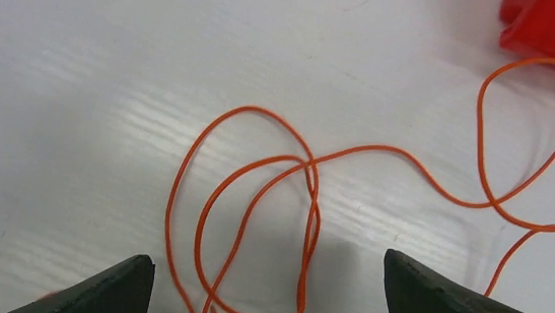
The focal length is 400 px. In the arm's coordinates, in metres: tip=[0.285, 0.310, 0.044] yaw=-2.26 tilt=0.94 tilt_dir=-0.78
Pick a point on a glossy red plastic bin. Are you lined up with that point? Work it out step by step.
Glossy red plastic bin: pixel (553, 2)
Going straight down, the gripper lands at: (263, 260)
Offset right in the picture ~ 0.098 m
Offset up in the picture ~ 0.090 m
Picture right, in the arm's axes = (cos(yaw), sin(yaw)) = (cos(-2.26), sin(-2.26)) = (-0.636, -0.772)
Picture up, in the arm's axes = (-sin(yaw), cos(yaw)) = (0.772, -0.636)
Move = offset right * picture right + offset up * picture up = 0.098 * (-0.636, -0.772) + 0.090 * (0.772, -0.636) = (0.007, -0.133) m
Target = tip + move = (0.285, 0.310) + (0.007, -0.133) = (0.292, 0.177) m
Distance to move = sqrt(0.007**2 + (-0.133)**2) = 0.133 m
Lined up (within 0.02 m)? 0.133 >= 0.02, so no
